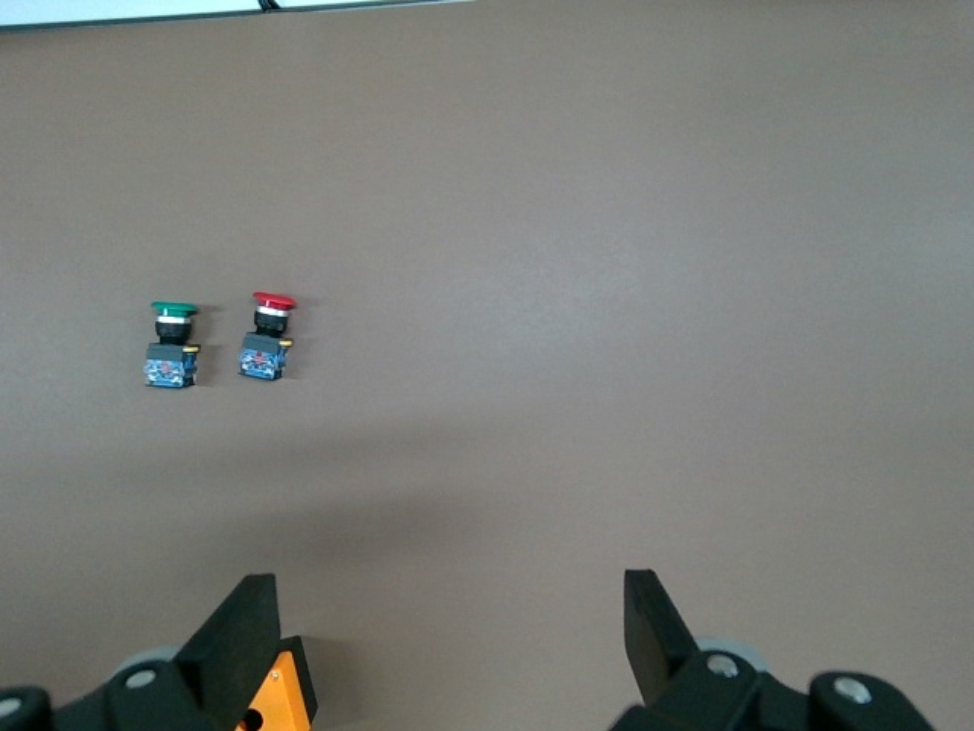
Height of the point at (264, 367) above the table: 2.8 centimeters
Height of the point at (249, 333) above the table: 2.8 centimeters
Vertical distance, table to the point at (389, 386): 0.0 centimeters
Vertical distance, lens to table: 57.1 centimeters
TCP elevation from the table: 40.9 centimeters
